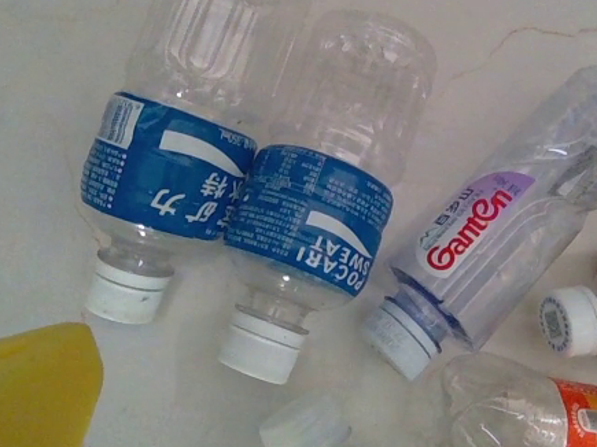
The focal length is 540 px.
Query: Suppose a camera move to centre the orange-labelled bottle at (564, 424) is too small. Which side of centre will the orange-labelled bottle at (564, 424) still be on, left or right?
Result: Right.
Query: Poking the orange-labelled bottle at (564, 424) so it drifts toward the purple-and-white label at (474, 224): left or right side, as the camera sees it?
Result: Right.
Query: Looking at this photo's reflection in a mirror, which side of the picture is the purple-and-white label at (474, 224) on, left or right?
Result: Left.
